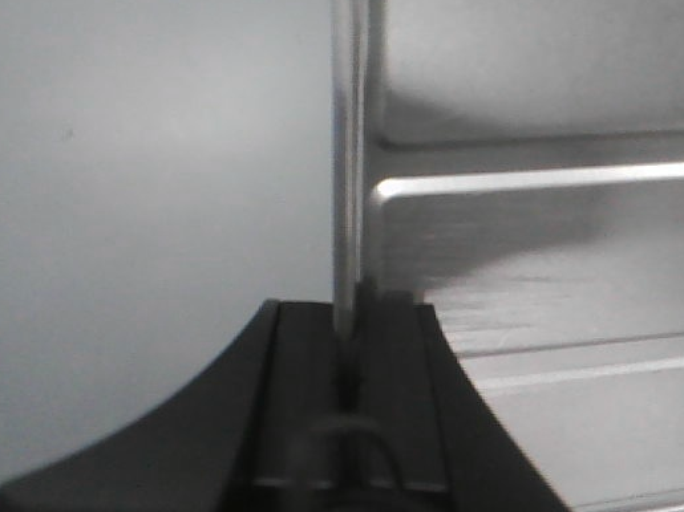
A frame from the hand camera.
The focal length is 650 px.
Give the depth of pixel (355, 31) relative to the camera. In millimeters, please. 112 millimeters
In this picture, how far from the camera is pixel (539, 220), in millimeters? 140 millimeters
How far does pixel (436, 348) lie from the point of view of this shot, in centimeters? 10.5 centimeters
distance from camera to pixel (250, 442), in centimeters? 7.9 centimeters
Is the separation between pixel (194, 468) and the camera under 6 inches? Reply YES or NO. YES
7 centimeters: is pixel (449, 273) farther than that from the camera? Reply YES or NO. YES
